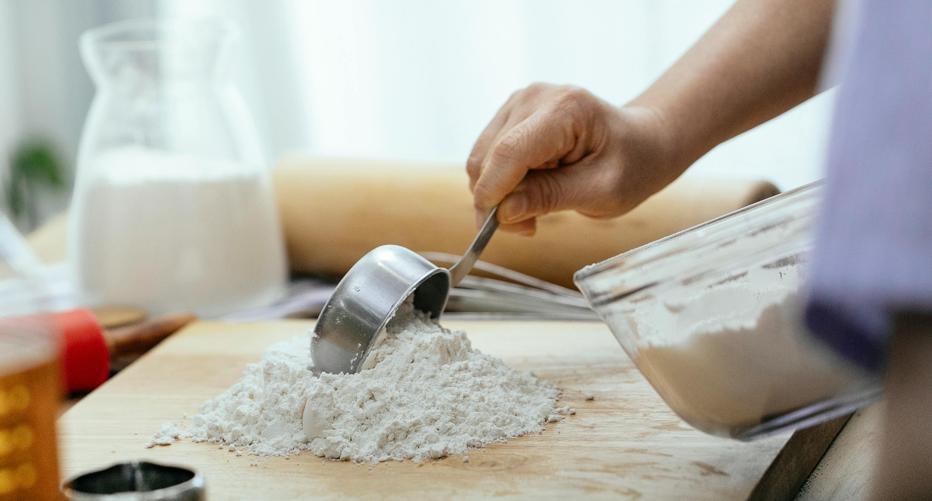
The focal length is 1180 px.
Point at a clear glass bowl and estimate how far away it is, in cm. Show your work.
Position in the image: (728, 322)
Edges: (633, 249), (848, 412)
Size in the image = √((848 − 633)² + (412 − 249)²) = 270 px
True size ≈ 10.1 cm
Depth = focal length × true size ÷ size in the image = 1180 × 10.1 ÷ 270 = 44.1 cm
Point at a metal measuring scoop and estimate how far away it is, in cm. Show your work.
Position in the image: (383, 300)
Edges: (310, 352), (497, 220)
Size in the image = √((497 − 310)² + (352 − 220)²) = 229 px
True size ≈ 11.0 cm
Depth = focal length × true size ÷ size in the image = 1180 × 11.0 ÷ 229 = 56.7 cm
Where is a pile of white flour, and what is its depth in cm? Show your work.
Position in the image: (378, 399)
Edges: (151, 441), (557, 388)
Size in the image = √((557 − 151)² + (441 − 388)²) = 409 px
True size ≈ 18.5 cm
Depth = focal length × true size ÷ size in the image = 1180 × 18.5 ÷ 409 = 53.4 cm
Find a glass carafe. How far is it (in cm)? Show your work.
Position in the image: (171, 176)
Edges: (146, 19), (191, 310)
Size in the image = √((191 − 146)² + (310 − 19)²) = 294 px
True size ≈ 19.4 cm
Depth = focal length × true size ÷ size in the image = 1180 × 19.4 ÷ 294 = 77.9 cm
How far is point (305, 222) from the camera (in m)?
0.90
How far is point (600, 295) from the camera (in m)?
0.46
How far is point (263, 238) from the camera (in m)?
0.81
